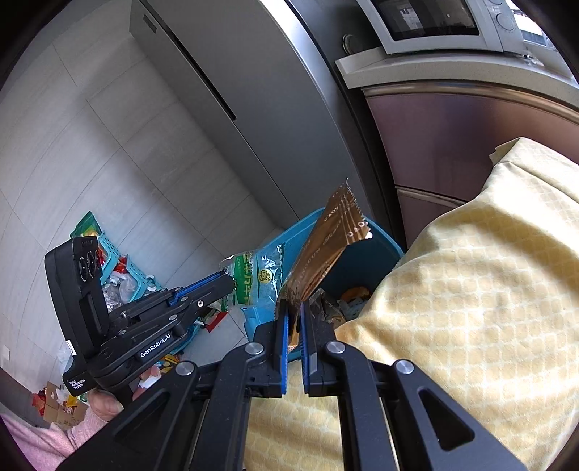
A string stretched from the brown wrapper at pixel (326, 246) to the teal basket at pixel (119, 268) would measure 47.1 in.
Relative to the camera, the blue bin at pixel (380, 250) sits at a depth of 10.1 in.
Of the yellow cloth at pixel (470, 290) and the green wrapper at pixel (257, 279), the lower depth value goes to the yellow cloth.
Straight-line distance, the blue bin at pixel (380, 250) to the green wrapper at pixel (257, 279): 6.1 in.
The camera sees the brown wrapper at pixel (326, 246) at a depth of 3.8 in.
